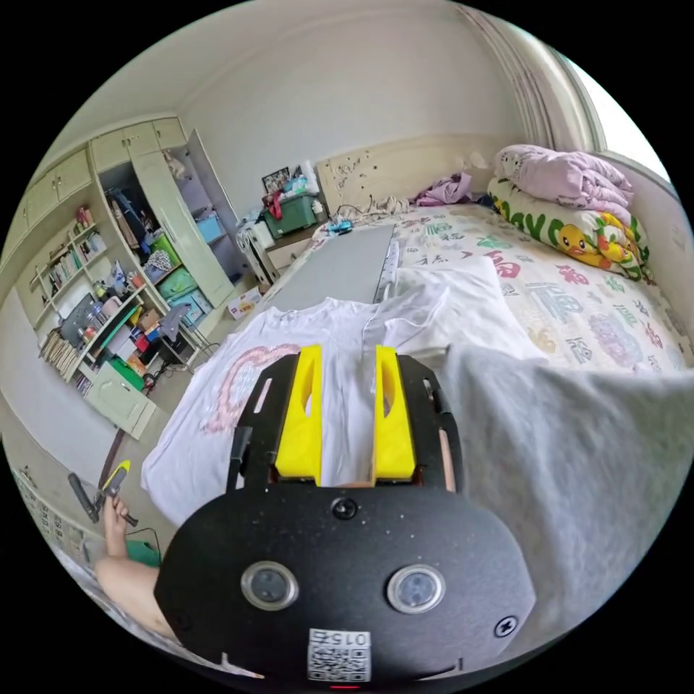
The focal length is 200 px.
Q1. Could you estimate how far the surface at (335, 233) is from the camera?
[a] 227 cm [b] 129 cm [c] 400 cm
A1. b

Q2. Less than 70 cm between the lens and the surface at (421, 343)?
[a] No [b] Yes
A2. b

Q3. Figure out whether the surface at (262, 331) or the surface at (382, 302) is nearer the camera.
[a] the surface at (382, 302) [b] the surface at (262, 331)
A3. a

Q4. Need to know how much deeper the surface at (367, 201) is than the surface at (220, 400).
[a] 24 cm [b] 112 cm [c] 51 cm [d] 244 cm
A4. b

Q5. How far into the scene is the surface at (296, 191), counting from the camera?
[a] 141 cm [b] 86 cm
A5. a

